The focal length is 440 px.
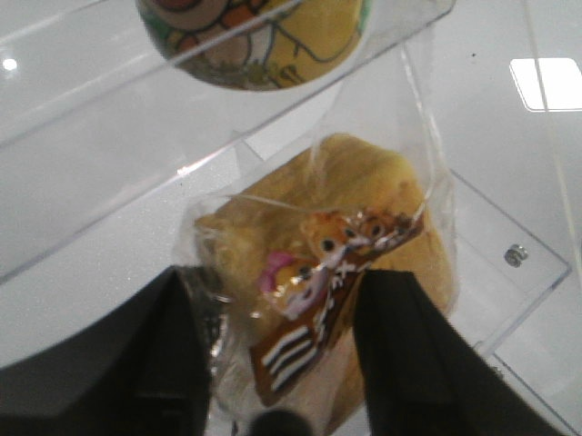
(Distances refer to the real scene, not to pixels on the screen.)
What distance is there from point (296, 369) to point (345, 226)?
0.037 meters

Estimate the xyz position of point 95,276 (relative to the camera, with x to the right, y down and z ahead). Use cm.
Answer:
(-13.0, 5.2, 29.8)

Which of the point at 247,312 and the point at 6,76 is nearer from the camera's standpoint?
the point at 247,312

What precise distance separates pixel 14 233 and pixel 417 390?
0.321 m

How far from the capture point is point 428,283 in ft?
0.442

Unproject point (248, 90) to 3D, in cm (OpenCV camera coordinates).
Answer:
(-1.2, -3.1, 12.9)

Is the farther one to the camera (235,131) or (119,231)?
(235,131)

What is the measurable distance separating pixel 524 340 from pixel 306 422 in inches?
8.36

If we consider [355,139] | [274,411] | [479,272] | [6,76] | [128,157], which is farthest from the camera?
[6,76]

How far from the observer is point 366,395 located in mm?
105

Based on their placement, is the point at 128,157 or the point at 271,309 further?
the point at 128,157

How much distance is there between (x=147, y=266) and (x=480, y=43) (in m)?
0.367

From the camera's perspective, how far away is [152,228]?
31.8 centimetres

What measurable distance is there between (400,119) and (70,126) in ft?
0.898

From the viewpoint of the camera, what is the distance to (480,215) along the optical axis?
32.9cm

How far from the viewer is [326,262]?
104 mm

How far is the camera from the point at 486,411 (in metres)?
0.069

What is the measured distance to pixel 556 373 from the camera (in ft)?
0.880

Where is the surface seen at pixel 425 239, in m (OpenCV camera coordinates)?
(0.039, 0.012, 0.129)

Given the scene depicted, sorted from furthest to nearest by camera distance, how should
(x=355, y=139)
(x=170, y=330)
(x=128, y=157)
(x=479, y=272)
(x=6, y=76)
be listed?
(x=6, y=76) → (x=128, y=157) → (x=479, y=272) → (x=355, y=139) → (x=170, y=330)

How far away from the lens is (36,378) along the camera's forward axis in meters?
0.068

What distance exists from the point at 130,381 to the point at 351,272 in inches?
2.15

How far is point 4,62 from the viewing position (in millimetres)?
409
